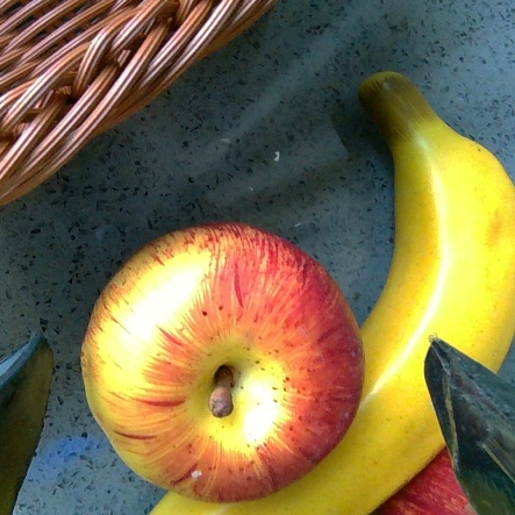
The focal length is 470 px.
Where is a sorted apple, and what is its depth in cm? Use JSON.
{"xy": [223, 358], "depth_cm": 10.8}
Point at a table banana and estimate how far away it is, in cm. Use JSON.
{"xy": [458, 265], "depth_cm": 14.5}
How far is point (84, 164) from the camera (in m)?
0.162
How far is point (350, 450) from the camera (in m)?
0.136
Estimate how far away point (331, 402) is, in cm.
10.7
